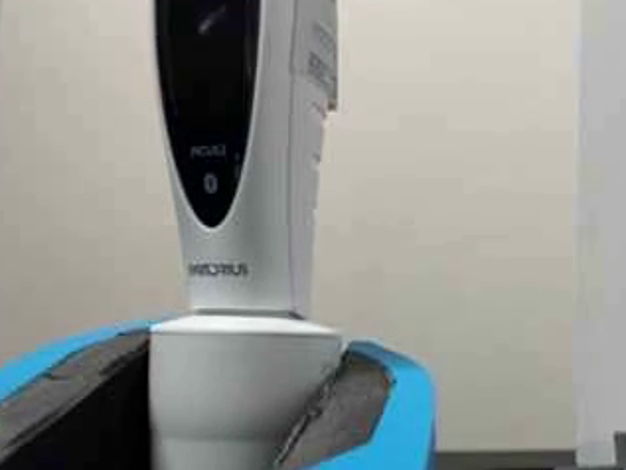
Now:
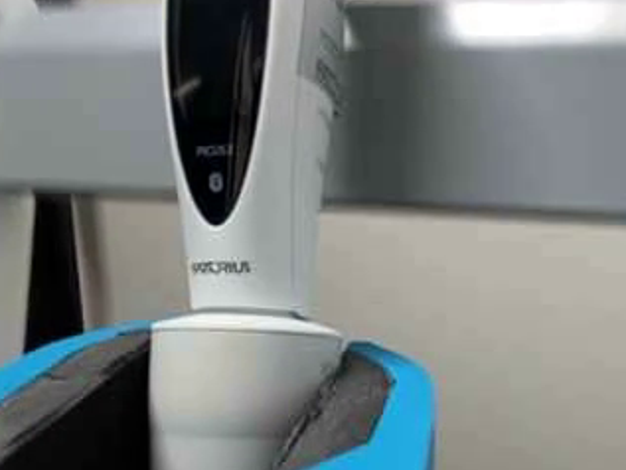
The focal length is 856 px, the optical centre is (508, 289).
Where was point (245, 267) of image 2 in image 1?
moved
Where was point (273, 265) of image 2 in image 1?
moved
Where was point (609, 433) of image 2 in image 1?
[459, 396]
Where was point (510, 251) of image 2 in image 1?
[355, 230]
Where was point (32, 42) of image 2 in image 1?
out of view
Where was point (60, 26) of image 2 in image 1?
out of view
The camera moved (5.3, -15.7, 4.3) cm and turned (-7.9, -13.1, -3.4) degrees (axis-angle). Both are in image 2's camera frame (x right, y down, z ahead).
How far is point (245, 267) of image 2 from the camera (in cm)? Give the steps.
Same point in image 1: it moved, so can't triangulate
Depth ≈ 11.9 cm
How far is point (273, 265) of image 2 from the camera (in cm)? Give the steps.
Same point in image 1: it moved, so can't triangulate
Depth ≈ 12.0 cm
